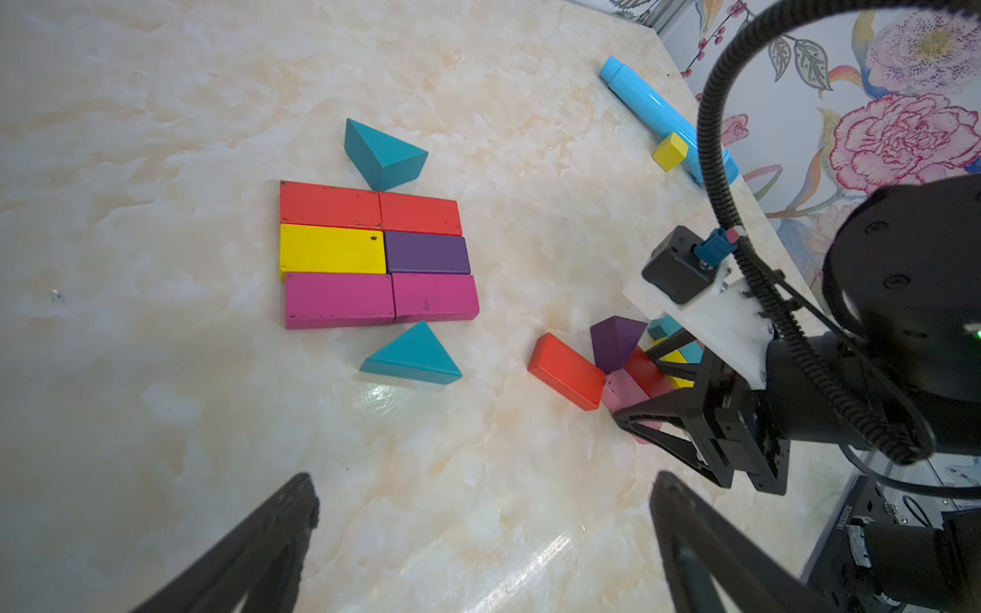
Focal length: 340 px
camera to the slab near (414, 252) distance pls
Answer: 0.239 metres.
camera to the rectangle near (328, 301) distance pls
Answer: 0.201 metres.
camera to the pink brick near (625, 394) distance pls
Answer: 0.272 metres.
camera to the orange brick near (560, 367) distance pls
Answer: 0.260 metres.
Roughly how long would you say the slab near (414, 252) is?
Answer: 0.059 metres.
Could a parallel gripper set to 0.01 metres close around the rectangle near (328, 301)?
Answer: No.
